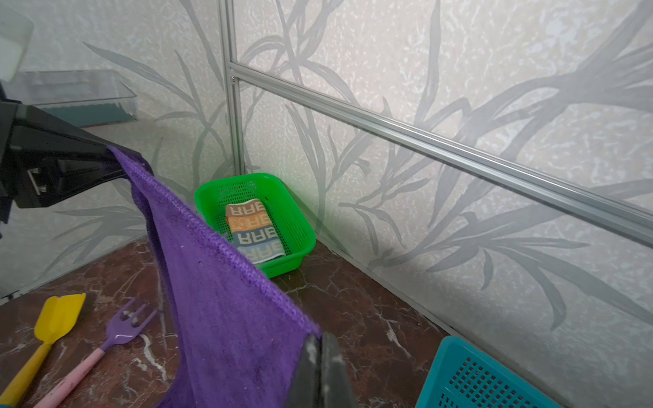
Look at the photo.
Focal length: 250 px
depth reading for the surface at (x=440, y=402)	496 millimetres
depth at the surface at (x=395, y=223)	635 millimetres
the surface at (x=496, y=255)-to-surface at (x=328, y=234) depth gap	291 millimetres
the surface at (x=401, y=120) observed depth	525 millimetres
